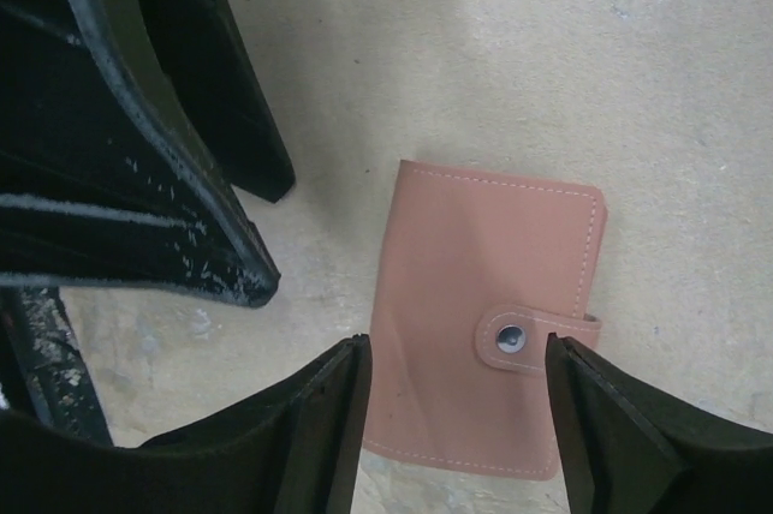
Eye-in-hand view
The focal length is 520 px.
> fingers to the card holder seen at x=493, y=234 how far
4.7 centimeters
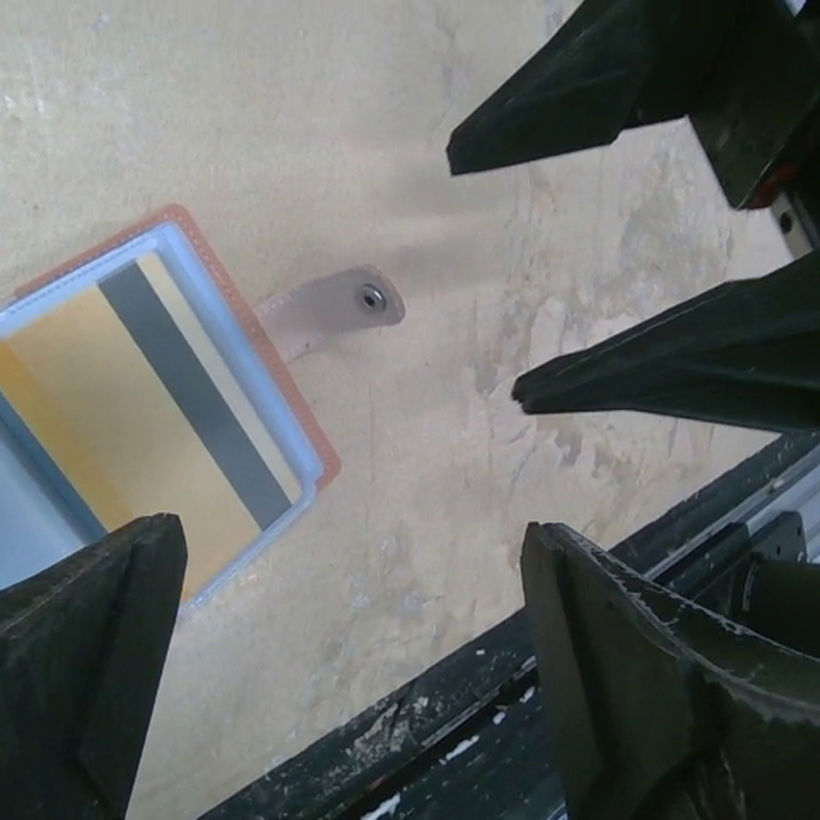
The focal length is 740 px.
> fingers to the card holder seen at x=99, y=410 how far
8.5 centimeters
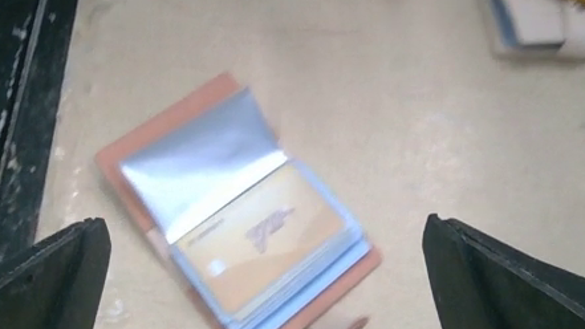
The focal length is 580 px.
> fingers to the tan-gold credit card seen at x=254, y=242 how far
19.3 centimeters
